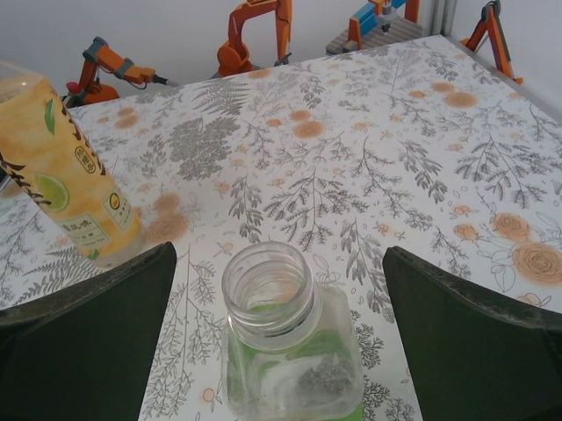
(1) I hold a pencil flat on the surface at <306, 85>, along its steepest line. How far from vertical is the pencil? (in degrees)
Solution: 90
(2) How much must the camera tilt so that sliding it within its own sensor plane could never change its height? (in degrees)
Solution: 46
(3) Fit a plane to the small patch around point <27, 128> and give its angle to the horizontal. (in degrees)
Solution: 87
